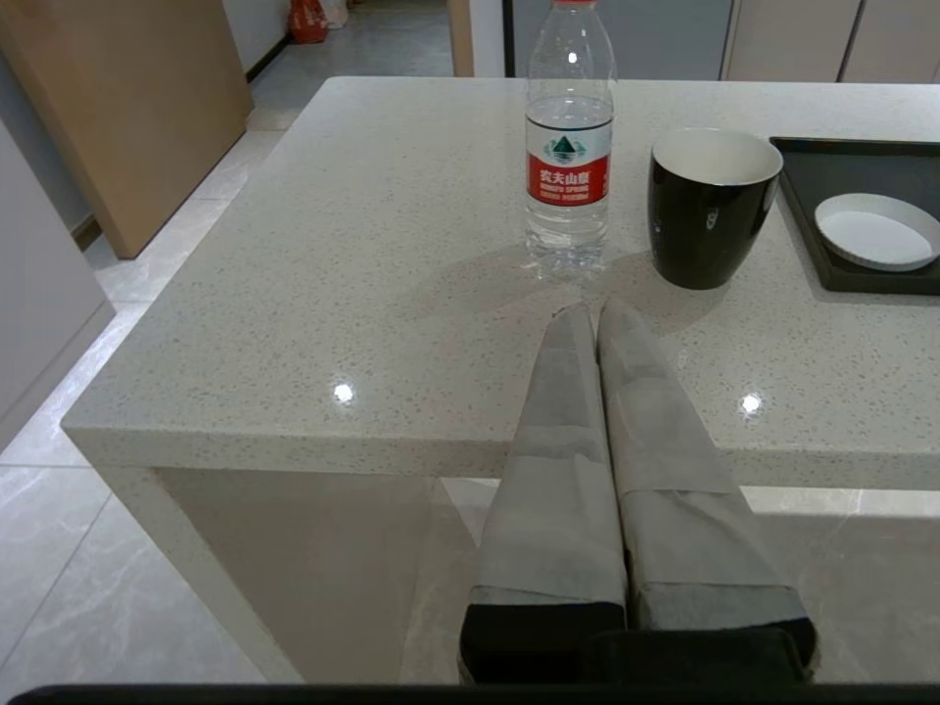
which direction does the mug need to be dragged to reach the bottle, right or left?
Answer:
Left
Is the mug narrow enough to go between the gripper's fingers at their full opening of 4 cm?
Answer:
No
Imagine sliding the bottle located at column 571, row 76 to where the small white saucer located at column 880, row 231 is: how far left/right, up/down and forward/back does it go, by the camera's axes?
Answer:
26.7 cm right; 7.3 cm down; 12.5 cm forward
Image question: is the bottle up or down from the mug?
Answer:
Up
